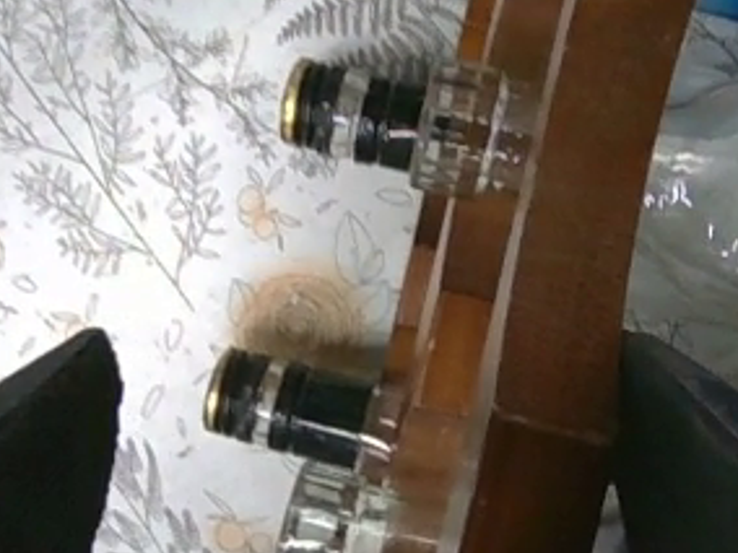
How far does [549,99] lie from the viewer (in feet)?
0.451

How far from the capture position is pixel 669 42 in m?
0.134

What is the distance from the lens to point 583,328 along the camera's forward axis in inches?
5.25

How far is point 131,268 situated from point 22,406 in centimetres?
28.8

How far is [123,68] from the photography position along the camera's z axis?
387mm

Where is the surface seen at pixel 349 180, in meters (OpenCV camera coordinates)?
(-0.007, -0.034, 0.392)

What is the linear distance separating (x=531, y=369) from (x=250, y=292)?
27.0 centimetres

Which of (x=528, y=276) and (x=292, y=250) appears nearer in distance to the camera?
(x=528, y=276)

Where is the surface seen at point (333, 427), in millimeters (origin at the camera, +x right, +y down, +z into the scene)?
(-11, 47, 358)

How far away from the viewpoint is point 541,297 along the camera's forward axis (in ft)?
0.439

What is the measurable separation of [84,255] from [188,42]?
0.272ft

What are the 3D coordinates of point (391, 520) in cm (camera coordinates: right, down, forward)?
(0.5, 5.4, 25.3)

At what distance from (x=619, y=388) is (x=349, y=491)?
0.130 metres

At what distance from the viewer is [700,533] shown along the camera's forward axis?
0.111 meters

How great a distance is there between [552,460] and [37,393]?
59 millimetres

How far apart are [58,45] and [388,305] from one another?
14.6 cm

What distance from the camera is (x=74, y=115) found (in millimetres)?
389

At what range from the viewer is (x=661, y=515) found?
0.125m

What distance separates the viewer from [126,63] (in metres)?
0.387
